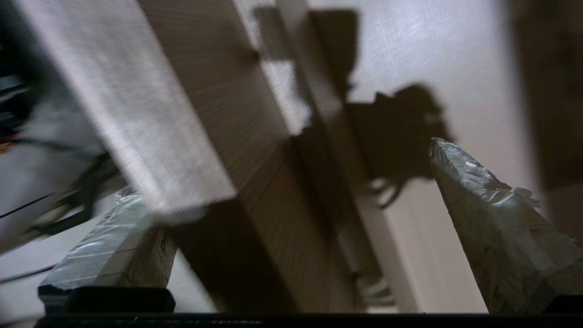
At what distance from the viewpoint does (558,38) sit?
0.737 feet

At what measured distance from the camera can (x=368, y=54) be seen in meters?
0.232

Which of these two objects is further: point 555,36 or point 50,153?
point 50,153

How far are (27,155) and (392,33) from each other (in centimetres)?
46.1

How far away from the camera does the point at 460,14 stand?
227mm

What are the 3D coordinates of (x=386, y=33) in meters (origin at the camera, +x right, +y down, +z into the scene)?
(0.075, -0.105, 0.232)

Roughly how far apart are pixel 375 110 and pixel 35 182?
1.474 ft

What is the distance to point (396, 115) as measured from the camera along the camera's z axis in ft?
0.767

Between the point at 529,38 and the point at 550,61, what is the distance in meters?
0.026

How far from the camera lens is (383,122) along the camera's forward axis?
236 mm

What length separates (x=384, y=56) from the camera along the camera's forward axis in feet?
0.760

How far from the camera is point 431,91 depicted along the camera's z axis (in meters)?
0.230

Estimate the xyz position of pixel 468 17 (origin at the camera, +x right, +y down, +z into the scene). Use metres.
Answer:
(0.137, -0.116, 0.227)

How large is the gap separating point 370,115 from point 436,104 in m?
0.051

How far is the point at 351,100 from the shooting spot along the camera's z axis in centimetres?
23.1

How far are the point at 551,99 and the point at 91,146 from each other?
1.691ft

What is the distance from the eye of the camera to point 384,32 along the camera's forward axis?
232mm

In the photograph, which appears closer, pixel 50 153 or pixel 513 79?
pixel 513 79

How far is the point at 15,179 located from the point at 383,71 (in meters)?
0.473

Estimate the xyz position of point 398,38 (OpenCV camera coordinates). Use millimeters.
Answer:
(84, -101, 232)
